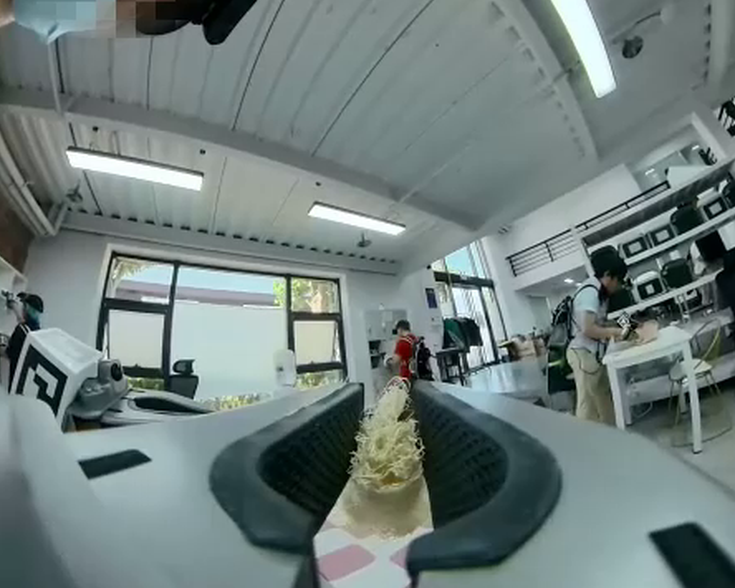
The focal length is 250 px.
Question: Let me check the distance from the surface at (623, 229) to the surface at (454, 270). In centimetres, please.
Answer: 330.0 cm

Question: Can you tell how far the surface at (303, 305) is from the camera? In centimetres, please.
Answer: 421.5 cm

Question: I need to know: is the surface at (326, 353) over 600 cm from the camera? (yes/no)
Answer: no

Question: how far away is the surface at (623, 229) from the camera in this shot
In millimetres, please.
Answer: 1790 mm

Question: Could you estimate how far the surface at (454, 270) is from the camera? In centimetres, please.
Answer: 497.0 cm

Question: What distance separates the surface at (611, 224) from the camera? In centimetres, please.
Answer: 170.4 cm

